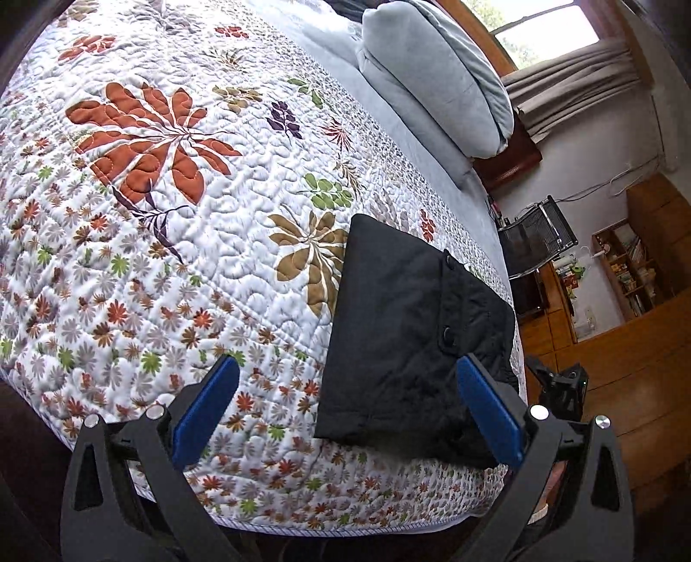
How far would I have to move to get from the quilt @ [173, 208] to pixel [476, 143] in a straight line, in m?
0.991 m

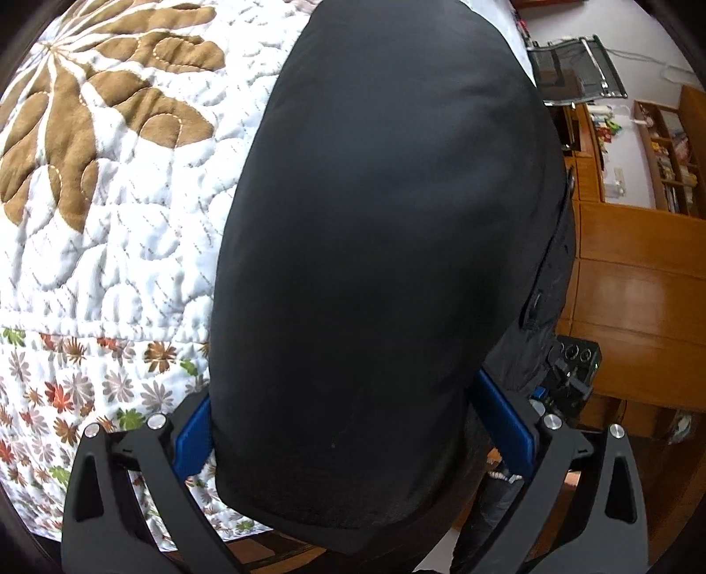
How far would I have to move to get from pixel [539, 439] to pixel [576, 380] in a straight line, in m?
0.313 m

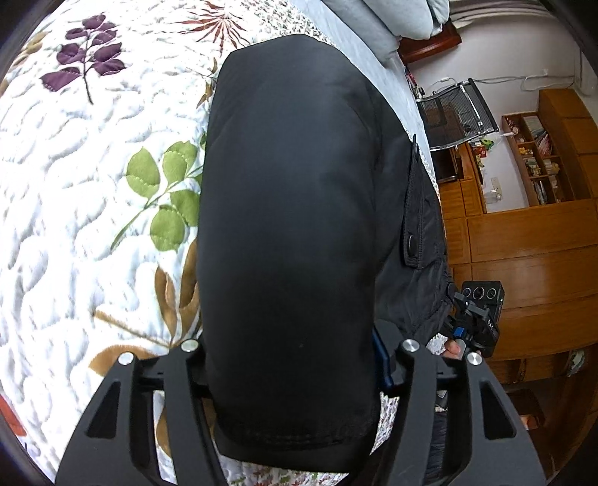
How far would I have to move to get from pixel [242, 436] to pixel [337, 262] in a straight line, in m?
0.078 m

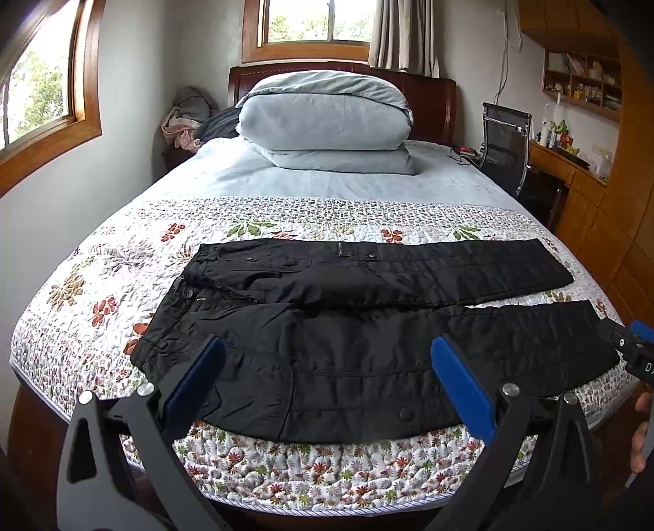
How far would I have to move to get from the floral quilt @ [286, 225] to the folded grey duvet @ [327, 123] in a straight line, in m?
0.540 m

